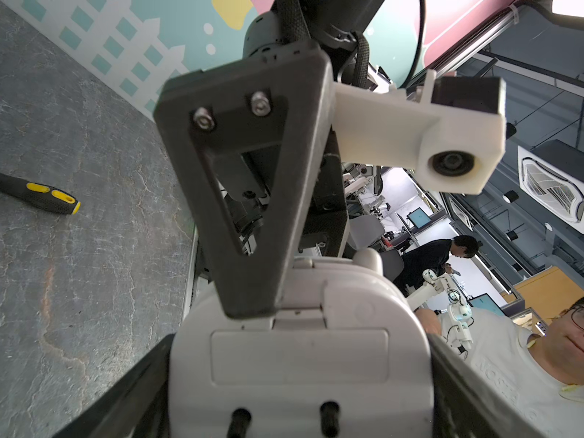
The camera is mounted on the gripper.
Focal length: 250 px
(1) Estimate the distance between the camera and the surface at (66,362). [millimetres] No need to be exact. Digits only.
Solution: 251
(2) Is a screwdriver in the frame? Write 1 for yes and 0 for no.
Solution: 1
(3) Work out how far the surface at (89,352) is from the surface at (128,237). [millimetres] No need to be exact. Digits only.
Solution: 153
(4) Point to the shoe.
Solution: shoe not found
